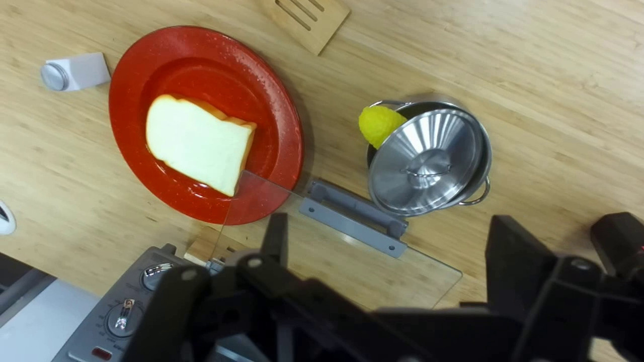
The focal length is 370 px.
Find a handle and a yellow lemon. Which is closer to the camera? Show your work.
Handle: at (352, 228), depth ≈ 43.1 cm
Yellow lemon: at (380, 125), depth ≈ 32.8 cm
Comparison: 32.8 < 43.1
Answer: yellow lemon
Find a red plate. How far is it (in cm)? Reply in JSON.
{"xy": [282, 126], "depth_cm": 43.7}
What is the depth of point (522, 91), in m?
0.381
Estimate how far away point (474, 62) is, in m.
0.376
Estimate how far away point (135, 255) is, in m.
0.618
